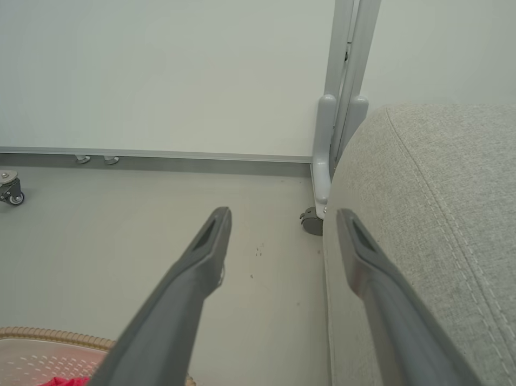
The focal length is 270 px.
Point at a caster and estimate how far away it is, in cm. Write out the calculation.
Position in the image: (312, 222)
Edges: (305, 210), (318, 235)
Size in the image = √((318 - 305)² + (235 - 210)²) = 28 px
Real size ≈ 6.1 cm
Depth = focal length × real size / size in the image = 270 × 6.1 / 28 = 58.8 cm
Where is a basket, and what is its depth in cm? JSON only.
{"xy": [8, 351], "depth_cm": 28.1}
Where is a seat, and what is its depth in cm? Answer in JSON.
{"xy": [495, 216], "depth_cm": 15.8}
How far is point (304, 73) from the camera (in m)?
0.543
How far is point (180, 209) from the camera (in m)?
0.634
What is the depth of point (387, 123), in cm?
29.0
